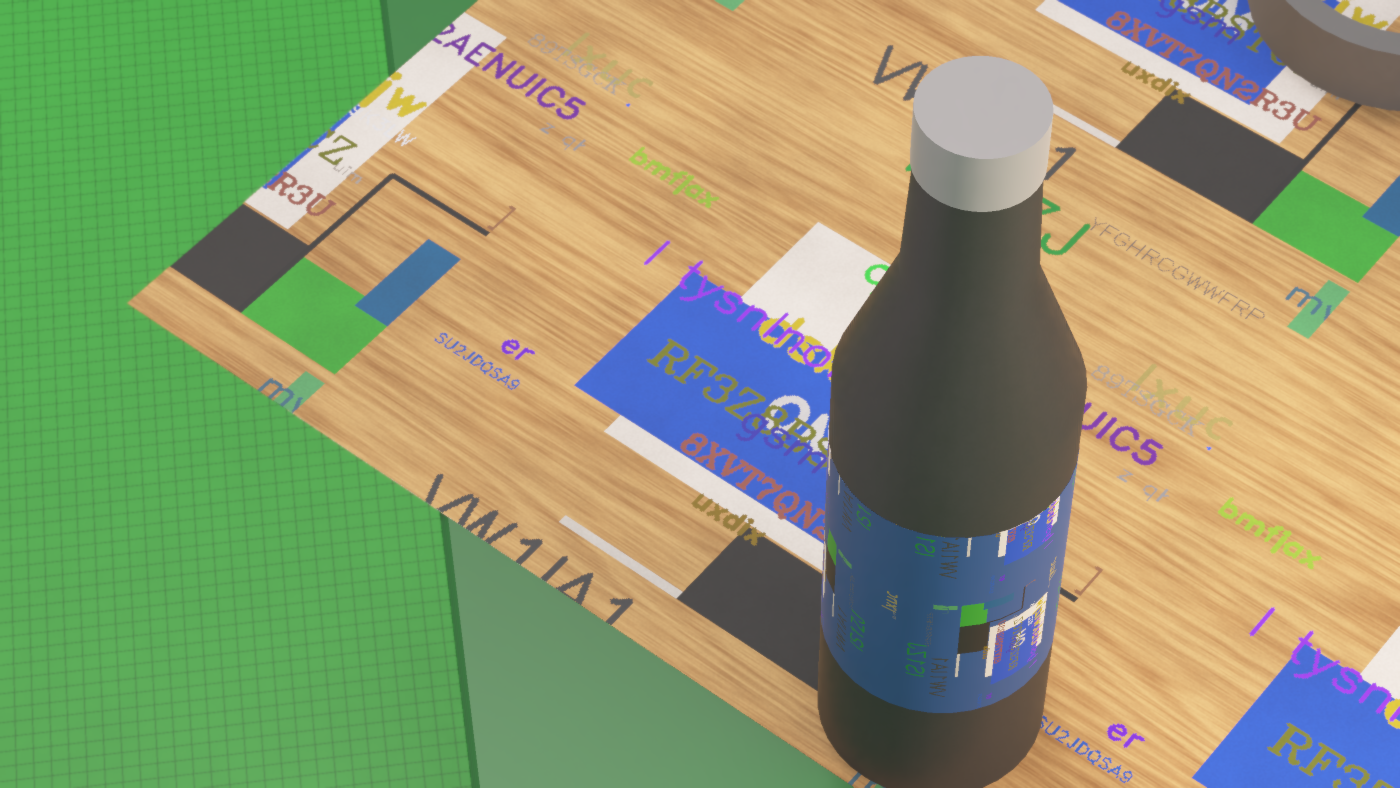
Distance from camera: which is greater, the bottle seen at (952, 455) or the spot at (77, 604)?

The spot at (77, 604).

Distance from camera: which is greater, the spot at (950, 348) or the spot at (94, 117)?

The spot at (94, 117).

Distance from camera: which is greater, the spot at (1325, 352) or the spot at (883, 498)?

The spot at (1325, 352).

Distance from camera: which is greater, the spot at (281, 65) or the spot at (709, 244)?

The spot at (281, 65).

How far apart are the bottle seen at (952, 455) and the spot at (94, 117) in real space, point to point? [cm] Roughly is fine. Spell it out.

One hundred fifteen centimetres.

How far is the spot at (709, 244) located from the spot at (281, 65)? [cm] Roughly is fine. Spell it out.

Ninety-one centimetres.

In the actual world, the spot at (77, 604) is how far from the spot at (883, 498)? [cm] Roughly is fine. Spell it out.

Ninety-three centimetres.

